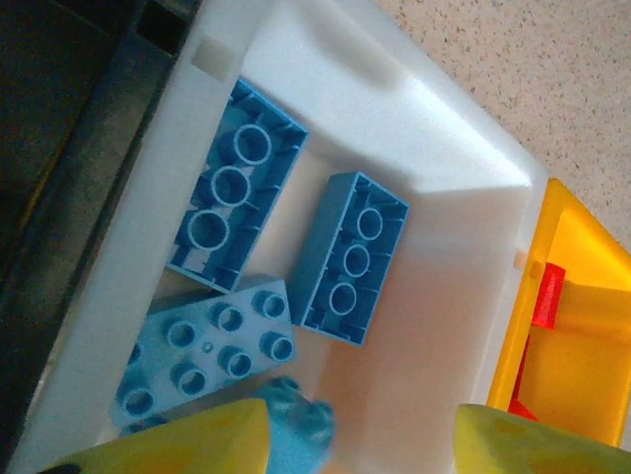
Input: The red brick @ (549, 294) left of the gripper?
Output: no
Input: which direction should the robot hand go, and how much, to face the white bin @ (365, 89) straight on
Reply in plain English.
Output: To aim the arm at the white bin @ (365, 89), jog it 0.1cm to the right and 6.2cm up.
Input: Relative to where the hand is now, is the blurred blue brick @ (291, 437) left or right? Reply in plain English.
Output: To line up with the blurred blue brick @ (291, 437), the gripper must shift left.
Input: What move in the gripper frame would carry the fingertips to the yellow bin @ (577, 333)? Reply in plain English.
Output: Measured from the fingertips in the gripper's frame, the yellow bin @ (577, 333) lies 11.9cm to the right, 6.7cm down and 12.8cm forward.
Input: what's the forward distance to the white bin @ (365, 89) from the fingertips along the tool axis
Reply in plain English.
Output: Along where the gripper points, the separation between its tips and the white bin @ (365, 89) is 6.2cm.
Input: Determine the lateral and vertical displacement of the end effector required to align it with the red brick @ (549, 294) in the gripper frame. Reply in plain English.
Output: The sideways and vertical offset from the gripper's axis to the red brick @ (549, 294) is 9.5cm to the right and 3.9cm down.
